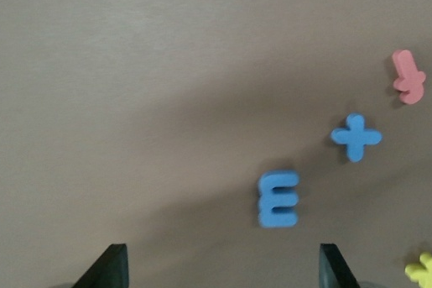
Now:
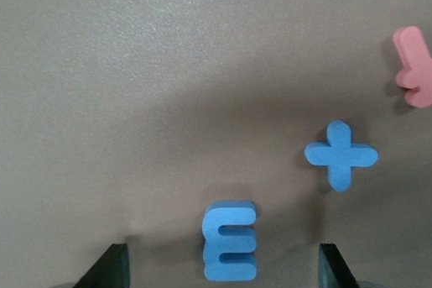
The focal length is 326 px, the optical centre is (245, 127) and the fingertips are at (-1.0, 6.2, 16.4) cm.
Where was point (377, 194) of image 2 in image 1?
[380, 163]
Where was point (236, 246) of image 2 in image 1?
[283, 201]
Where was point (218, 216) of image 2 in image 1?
[271, 180]
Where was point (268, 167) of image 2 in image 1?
[303, 145]
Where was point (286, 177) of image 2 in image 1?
[317, 152]
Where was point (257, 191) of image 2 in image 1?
[297, 162]
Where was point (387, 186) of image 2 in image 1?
[387, 158]
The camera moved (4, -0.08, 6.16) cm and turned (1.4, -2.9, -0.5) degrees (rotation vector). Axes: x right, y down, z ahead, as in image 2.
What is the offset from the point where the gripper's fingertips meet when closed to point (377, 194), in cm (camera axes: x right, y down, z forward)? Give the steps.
Same point in image 1: (380, 163)
Lens distortion: small
With the camera's turn undone = (380, 163) rotated by (-1.4, 2.9, 0.5) degrees = (400, 173)
Parallax in x = 400 - 377 = 23 px
Pixels from centre = 400 - 245 = 155 px
Depth = (focal length * move right - pixels from centre * move ahead) / parallax = (326 * 4 - 155 * 6.16) / 23 = (1304 - 954.8) / 23 = 349.2 / 23 = 15.2 cm
Right of the camera = (x - centre x) * depth / focal length = (377 - 245) * 15.2 / 326 = 6.2 cm
Down from the camera = (y - centre y) * depth / focal length = (194 - 127) * 15.2 / 326 = 3.1 cm
From the fingertips = (right, down, depth) - fingertips = (6.2, 3.1, 15.2) - (-1.0, 6.2, 16.4) = (7.2, -3.1, -1.2) cm
Would closing now pinch that exact spot? no
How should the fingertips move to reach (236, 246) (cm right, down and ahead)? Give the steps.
Same point in image 1: (283, 201)
Lens distortion: small
With the camera's turn undone = (283, 201) rotated by (-1.4, 2.9, 0.5) degrees = (299, 210)
Parallax in x = 299 - 236 = 63 px
Pixels from centre = 299 - 245 = 54 px
Depth = (focal length * move right - pixels from centre * move ahead) / parallax = (326 * 4 - 54 * 6.16) / 63 = (1304 - 332.64) / 63 = 971.36 / 63 = 15.4 cm
Right of the camera = (x - centre x) * depth / focal length = (236 - 245) * 15.4 / 326 = -0.4 cm
Down from the camera = (y - centre y) * depth / focal length = (246 - 127) * 15.4 / 326 = 5.6 cm
From the fingertips = (right, down, depth) - fingertips = (-0.4, 5.6, 15.4) - (-1.0, 6.2, 16.4) = (0.6, -0.6, -1.0) cm
Would closing now pinch that exact spot? yes
